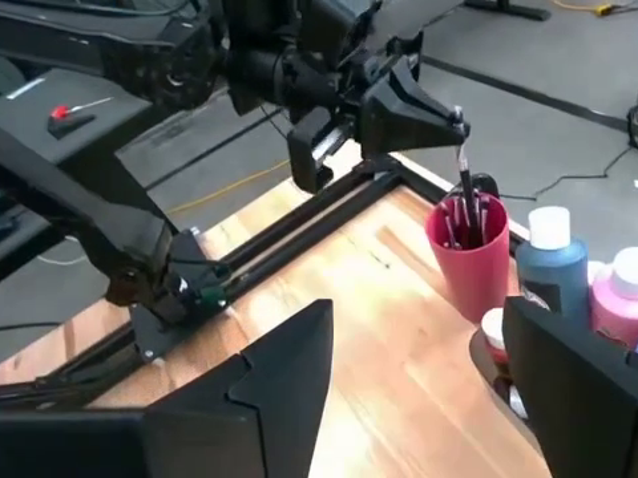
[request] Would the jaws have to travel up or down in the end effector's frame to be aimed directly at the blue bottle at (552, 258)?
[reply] down
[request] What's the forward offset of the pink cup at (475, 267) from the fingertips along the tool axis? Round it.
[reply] 26 centimetres
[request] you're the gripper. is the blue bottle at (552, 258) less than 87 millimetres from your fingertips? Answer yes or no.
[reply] no
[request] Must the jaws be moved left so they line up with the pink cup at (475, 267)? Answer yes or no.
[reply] no
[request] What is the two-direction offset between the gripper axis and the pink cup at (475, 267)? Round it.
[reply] 7 centimetres right, then 10 centimetres down
